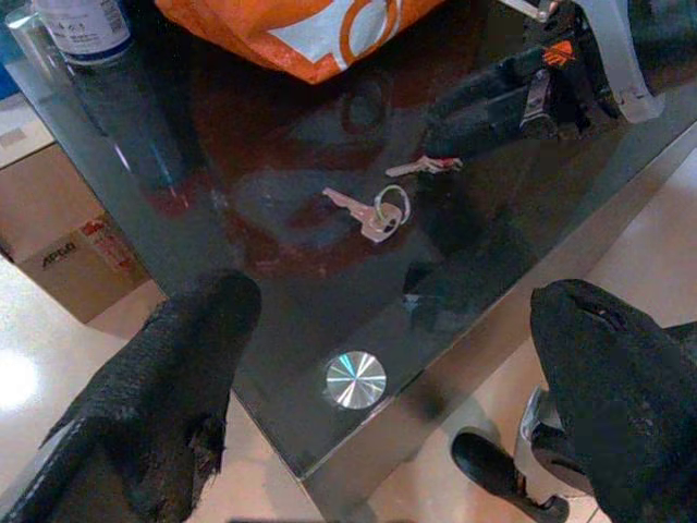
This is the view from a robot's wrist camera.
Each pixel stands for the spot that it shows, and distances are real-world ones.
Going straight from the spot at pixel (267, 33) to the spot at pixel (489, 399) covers 64.9 cm.
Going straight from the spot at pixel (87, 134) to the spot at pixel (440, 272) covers 27.2 cm.
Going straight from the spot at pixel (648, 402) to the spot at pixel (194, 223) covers 25.4 cm.
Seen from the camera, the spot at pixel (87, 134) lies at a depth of 32.0 cm.
